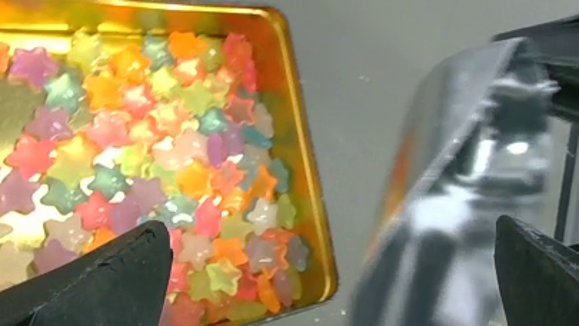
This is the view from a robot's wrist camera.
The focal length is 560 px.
Projected onto the approach axis, the distance from the fingertips to the gold tin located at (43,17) comes to 15cm.
With the gripper as reference, the metal scoop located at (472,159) sits to the right.
To be level with the metal scoop, the gripper must still advance 3cm.
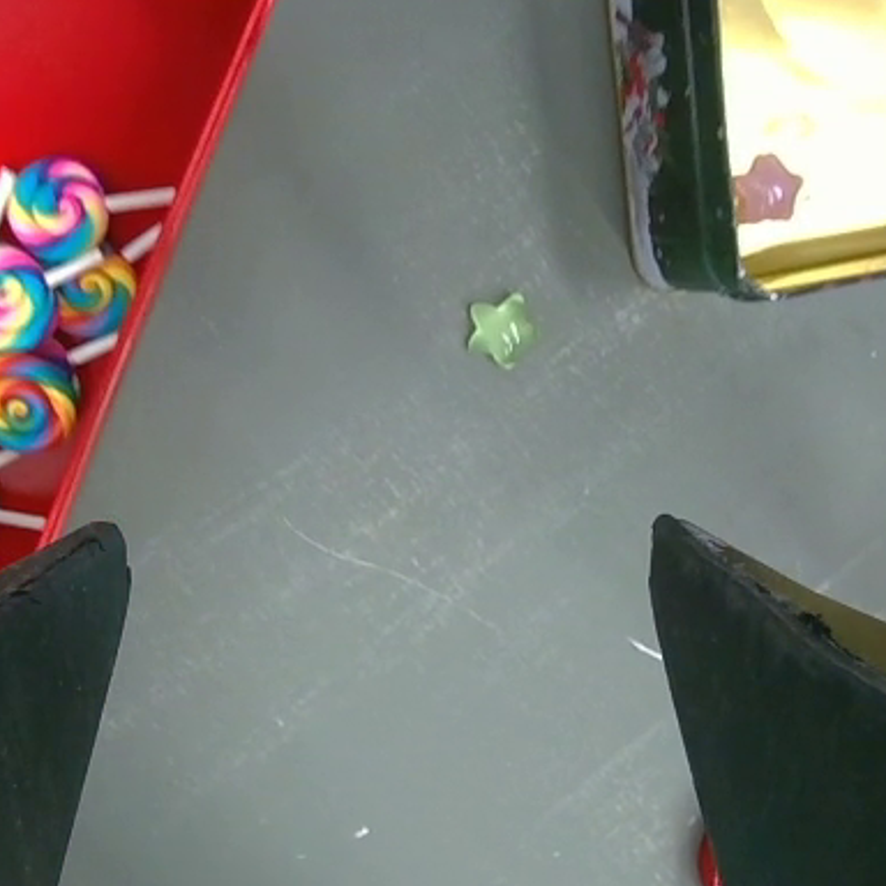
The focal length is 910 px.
Projected onto the approach axis, the distance from the fingertips to the red tray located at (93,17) comes to 14cm.
With the gripper as reference, the red tray sits to the left.
